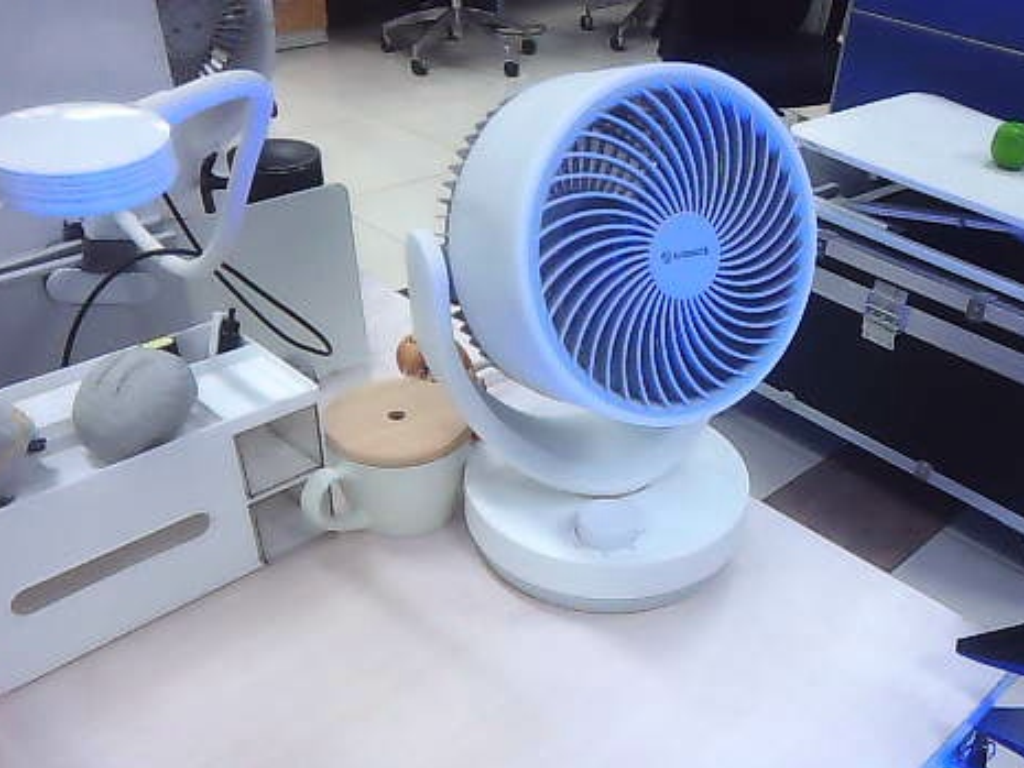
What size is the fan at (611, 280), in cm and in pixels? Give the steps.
Physical span ≈ 32.4 cm
Endpoints: (611, 71), (611, 608)
Span in pixels = 608 - 71 = 537 px
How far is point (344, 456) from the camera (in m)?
0.674
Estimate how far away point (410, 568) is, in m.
0.701
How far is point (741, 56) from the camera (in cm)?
307.4
